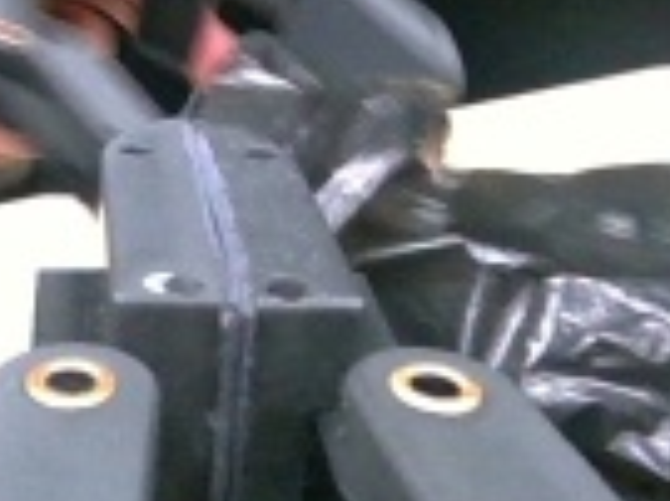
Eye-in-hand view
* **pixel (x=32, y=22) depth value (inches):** 7.3
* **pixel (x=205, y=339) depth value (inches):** 3.1
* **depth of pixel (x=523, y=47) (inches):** 59.6
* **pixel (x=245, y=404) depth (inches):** 3.2
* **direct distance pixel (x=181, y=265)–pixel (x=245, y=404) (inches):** 0.4
